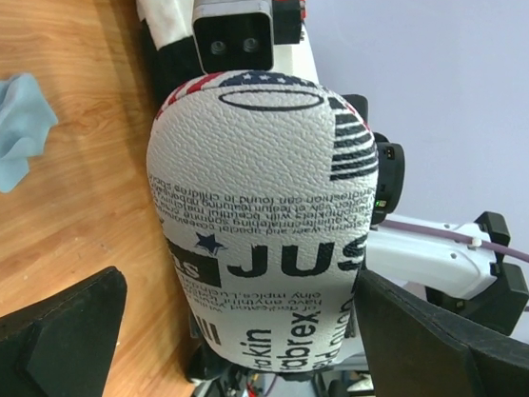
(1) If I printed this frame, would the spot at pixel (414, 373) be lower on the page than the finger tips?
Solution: Yes.
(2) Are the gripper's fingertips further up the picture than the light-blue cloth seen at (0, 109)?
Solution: No.
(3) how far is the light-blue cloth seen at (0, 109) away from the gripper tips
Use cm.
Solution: It's 28.7 centimetres.
